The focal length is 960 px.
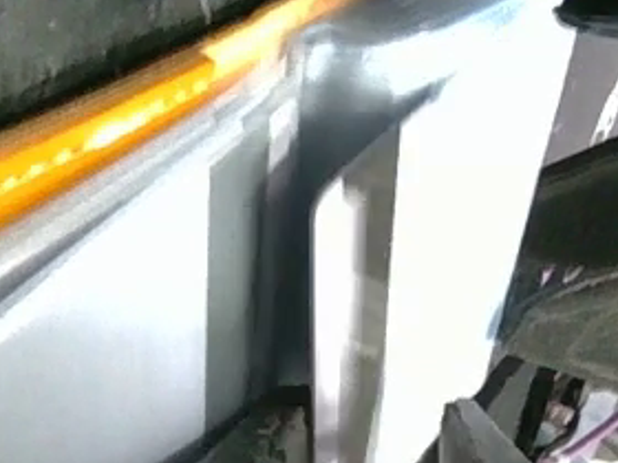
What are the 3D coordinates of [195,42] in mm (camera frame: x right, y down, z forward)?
(-12, -21, 109)

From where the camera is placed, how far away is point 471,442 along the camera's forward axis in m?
0.12

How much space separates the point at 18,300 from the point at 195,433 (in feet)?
0.14

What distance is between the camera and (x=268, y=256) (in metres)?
0.12

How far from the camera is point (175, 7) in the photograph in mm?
103

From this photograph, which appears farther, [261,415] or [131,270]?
[261,415]

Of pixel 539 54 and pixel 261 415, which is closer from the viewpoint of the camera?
pixel 261 415

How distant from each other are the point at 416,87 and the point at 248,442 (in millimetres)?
50

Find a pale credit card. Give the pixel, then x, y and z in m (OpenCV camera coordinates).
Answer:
(471, 201), at (0.026, -0.005, 0.153)

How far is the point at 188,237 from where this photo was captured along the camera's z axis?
4.09 inches

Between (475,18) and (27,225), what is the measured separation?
7.5 cm

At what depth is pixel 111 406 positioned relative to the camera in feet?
0.32

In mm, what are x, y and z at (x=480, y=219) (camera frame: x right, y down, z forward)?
(29, -2, 159)

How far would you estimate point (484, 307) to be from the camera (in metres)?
0.18

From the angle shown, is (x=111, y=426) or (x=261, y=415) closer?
(x=111, y=426)

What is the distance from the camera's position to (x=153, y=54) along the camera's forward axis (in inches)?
4.05

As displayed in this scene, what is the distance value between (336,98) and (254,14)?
0.57 inches

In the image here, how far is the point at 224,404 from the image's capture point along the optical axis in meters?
0.12
